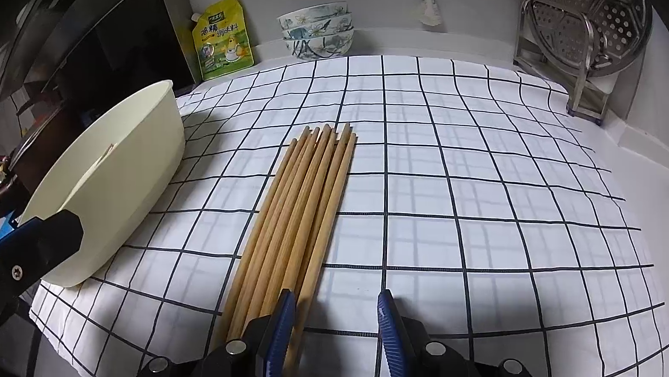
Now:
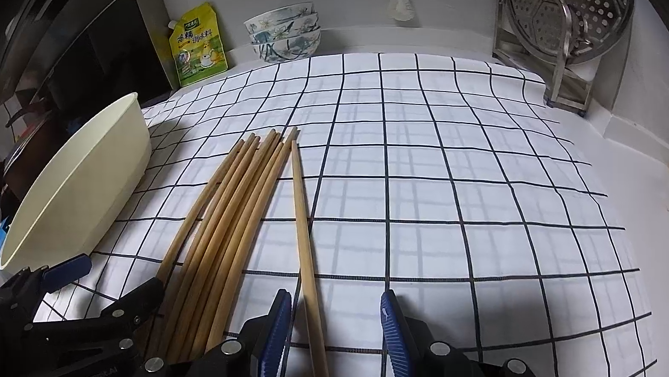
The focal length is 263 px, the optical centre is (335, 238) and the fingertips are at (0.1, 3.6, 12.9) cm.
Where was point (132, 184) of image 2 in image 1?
[169, 174]
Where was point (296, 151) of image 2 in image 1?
[352, 147]
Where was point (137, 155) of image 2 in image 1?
[175, 143]
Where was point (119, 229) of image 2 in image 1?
[155, 221]
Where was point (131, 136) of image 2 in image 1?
[168, 124]
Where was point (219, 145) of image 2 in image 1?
[266, 137]
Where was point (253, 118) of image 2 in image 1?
[298, 113]
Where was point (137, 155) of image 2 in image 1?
[174, 143]
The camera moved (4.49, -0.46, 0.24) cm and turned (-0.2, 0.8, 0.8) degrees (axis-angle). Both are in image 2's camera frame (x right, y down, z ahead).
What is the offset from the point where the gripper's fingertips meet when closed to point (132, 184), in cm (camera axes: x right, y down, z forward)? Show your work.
Same point in image 1: (169, 174)
Lens distortion: too large to triangulate
Depth by eye ≈ 20.6 cm
Right of the camera ≈ -20.9 cm
Down from the camera ≈ -5.5 cm
From the fingertips = (right, down, depth) − fingertips = (-20.9, -5.5, 20.6) − (0.1, 3.6, 12.9) = (-21.0, -9.1, 7.7) cm
Is that point where the fingertips would close? no
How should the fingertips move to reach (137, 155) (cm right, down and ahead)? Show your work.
Same point in image 1: (175, 143)
Lens distortion: too large to triangulate
Depth by eye ≈ 21.0 cm
Right of the camera ≈ -21.0 cm
Down from the camera ≈ -8.8 cm
From the fingertips = (right, down, depth) − fingertips = (-21.0, -8.8, 21.0) − (0.1, 3.6, 12.9) = (-21.1, -12.4, 8.1) cm
Is that point where the fingertips would close? no
